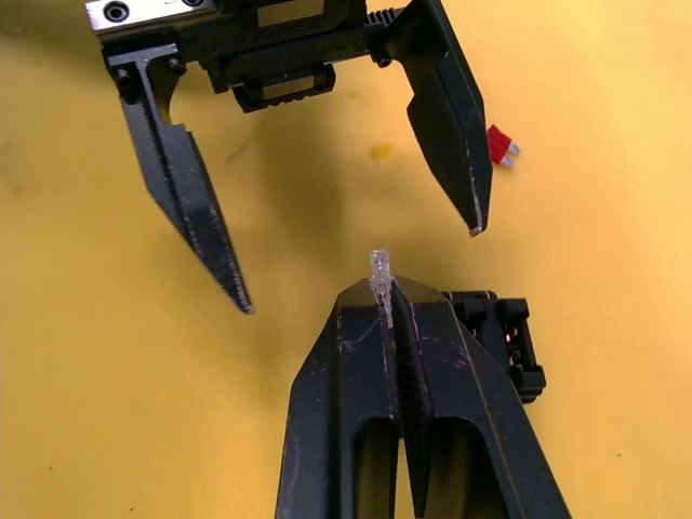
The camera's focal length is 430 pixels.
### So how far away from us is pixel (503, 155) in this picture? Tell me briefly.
Pixel (503, 155) sits about 19.6 cm away.

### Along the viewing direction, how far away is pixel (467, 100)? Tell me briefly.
I'd say 12.8 cm.

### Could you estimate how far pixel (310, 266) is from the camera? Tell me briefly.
Depth: 17.0 cm.

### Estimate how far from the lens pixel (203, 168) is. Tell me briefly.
11.4 cm or so.

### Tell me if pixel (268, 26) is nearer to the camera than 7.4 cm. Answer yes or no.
no

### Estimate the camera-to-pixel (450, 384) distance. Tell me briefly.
The camera is 6.4 cm from pixel (450, 384).

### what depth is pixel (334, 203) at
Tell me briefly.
Close to 18.2 cm.

